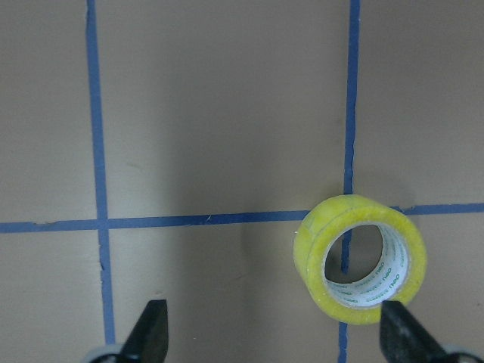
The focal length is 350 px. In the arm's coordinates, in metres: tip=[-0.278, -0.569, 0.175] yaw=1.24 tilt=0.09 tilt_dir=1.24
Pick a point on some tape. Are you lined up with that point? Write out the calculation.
Tape: pixel (353, 302)
Spot straight below the gripper: (241, 219)
Offset right in the image ≈ 0.101 m
Offset up in the image ≈ -0.074 m
Image right, in the arm's axes = (cos(yaw), sin(yaw)) = (cos(1.24), sin(1.24)) = (0.325, 0.946)
Image up, in the arm's axes = (-sin(yaw), cos(yaw)) = (-0.946, 0.325)
Move = offset right × image right + offset up × image up = 0.101 × (0.325, 0.946) + (-0.074) × (-0.946, 0.325) = (0.103, 0.071) m
Goal = tip + move = (-0.278, -0.569) + (0.103, 0.071) = (-0.175, -0.498) m
Distance to move = √(0.103² + 0.071²) = 0.125 m
Lined up (within 0.02 m)? 0.125 ≥ 0.02, so no
